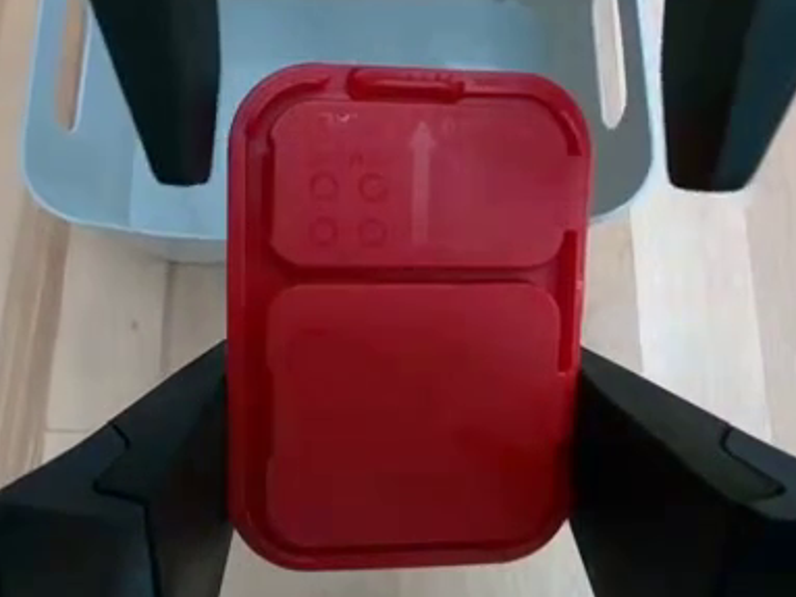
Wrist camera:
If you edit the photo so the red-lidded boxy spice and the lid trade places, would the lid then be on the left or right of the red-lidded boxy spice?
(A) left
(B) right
(B) right
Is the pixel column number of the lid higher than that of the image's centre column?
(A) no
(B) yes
(A) no
